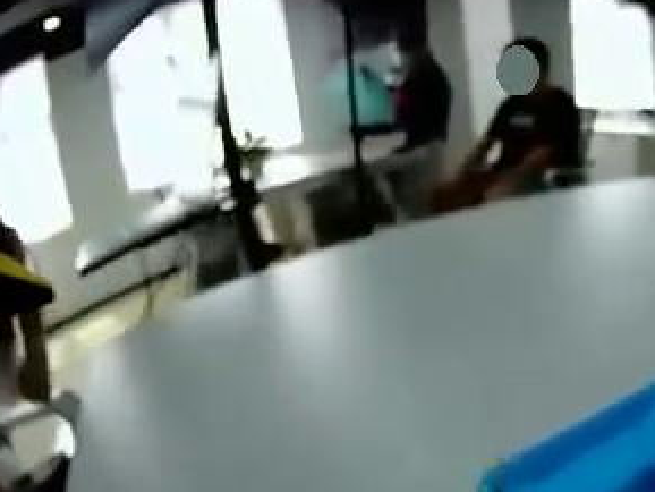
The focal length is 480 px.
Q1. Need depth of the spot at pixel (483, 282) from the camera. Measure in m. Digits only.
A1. 0.50

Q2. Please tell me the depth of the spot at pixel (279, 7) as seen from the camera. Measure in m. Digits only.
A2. 3.80

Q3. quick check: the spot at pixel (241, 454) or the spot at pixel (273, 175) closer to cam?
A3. spot at pixel (241, 454)

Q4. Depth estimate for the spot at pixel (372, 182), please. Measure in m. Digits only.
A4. 2.31

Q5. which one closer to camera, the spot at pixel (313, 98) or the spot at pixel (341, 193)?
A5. spot at pixel (341, 193)

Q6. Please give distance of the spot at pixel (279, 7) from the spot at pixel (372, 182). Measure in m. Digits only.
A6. 2.42

